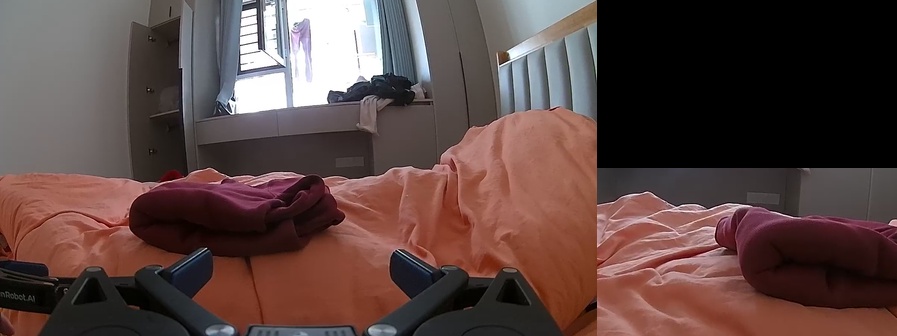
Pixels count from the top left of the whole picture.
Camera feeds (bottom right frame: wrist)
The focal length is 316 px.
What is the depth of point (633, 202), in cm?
79.3
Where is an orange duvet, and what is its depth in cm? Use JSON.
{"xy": [618, 305], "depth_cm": 23.8}
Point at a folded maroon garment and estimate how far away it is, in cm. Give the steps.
Pixel: (829, 263)
Opposite edges: (822, 307), (832, 217)
Apparent span = √((832 − 822)² + (307 − 217)²) = 91 px
True span ≈ 7.5 cm
Depth = focal length × true span / apparent span = 316 × 7.5 / 91 = 26.0 cm
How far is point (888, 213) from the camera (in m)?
1.913
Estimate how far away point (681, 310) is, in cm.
23.5
